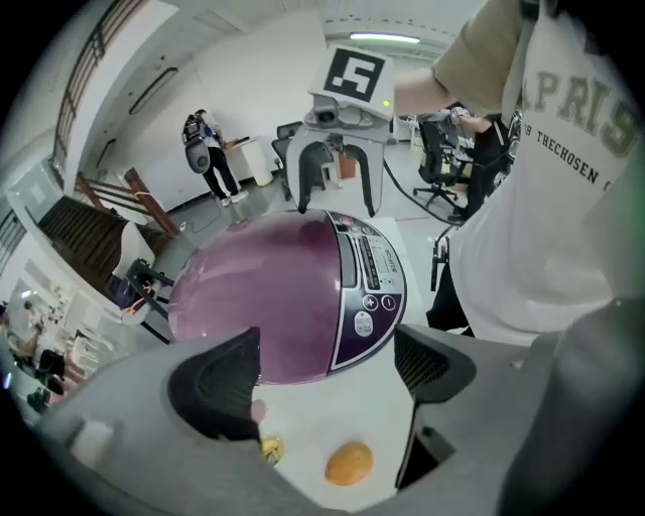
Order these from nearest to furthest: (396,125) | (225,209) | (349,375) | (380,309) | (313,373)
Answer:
(313,373) < (380,309) < (349,375) < (225,209) < (396,125)

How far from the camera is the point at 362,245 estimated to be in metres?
0.188

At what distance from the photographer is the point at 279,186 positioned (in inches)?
87.84

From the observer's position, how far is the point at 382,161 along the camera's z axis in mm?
160

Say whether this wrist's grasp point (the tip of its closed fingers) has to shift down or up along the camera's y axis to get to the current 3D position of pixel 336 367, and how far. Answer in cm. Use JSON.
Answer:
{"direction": "down", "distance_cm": 4.1}

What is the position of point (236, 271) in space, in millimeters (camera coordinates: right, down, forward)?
(-102, 21, 159)

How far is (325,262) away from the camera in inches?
6.44

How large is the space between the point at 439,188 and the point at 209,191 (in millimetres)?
4135

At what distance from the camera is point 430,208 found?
1.694 meters

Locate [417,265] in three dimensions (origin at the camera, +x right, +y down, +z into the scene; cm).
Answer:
(83.2, 11.0, 124.5)

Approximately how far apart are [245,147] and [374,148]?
259.5 centimetres

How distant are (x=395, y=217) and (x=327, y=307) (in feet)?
5.972

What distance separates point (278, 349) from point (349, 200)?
216.2cm

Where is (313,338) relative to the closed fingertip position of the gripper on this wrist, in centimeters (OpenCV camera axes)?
(-1.8, 1.9, 1.0)

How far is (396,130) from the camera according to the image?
119.17 inches

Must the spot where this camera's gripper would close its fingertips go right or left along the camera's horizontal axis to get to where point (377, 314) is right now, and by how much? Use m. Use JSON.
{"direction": "right", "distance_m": 0.041}

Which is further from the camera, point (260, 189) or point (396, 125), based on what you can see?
point (396, 125)

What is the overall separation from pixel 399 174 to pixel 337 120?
2.786 m

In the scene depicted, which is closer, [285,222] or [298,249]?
[298,249]

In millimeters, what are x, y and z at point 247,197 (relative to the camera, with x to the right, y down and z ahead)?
(-1250, -907, 2204)

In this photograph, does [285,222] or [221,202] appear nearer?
[285,222]

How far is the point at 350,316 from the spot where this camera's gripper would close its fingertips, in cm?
2.5

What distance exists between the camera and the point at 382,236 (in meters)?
0.211

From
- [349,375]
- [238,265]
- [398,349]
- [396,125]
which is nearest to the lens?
[398,349]

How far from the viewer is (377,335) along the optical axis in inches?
4.85

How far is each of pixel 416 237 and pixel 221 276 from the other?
5.543ft

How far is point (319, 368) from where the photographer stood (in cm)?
10.8
